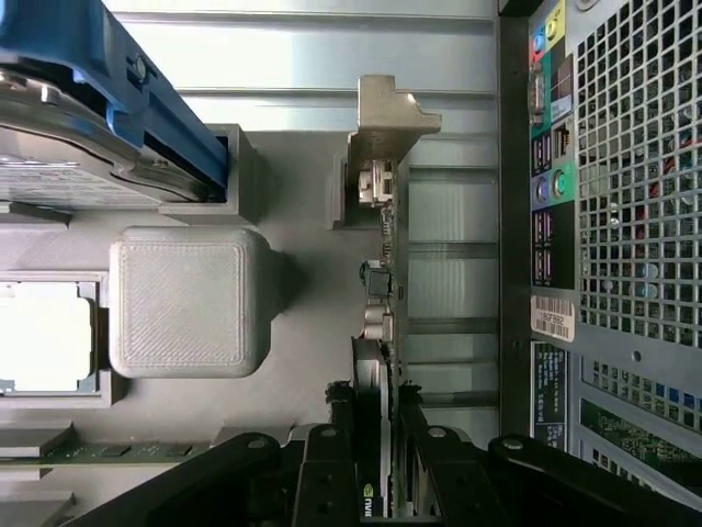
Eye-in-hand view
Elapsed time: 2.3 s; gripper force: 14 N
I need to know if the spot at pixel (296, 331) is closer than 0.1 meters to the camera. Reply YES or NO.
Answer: NO.
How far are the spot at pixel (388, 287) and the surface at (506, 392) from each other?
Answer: Roughly 0.11 meters.
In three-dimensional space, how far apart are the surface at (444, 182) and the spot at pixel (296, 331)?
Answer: Roughly 0.11 meters.
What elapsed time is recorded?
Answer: The recorded elapsed time is 2.3 s.
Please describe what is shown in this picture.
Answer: A black gripper at the bottom edge holds an upright circuit card with a metal bracket above a grey surface, with a computer case with a perforated metal panel and coloured ports on the right and several other components on the left.
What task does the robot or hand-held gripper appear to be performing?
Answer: Handling a computer expansion card
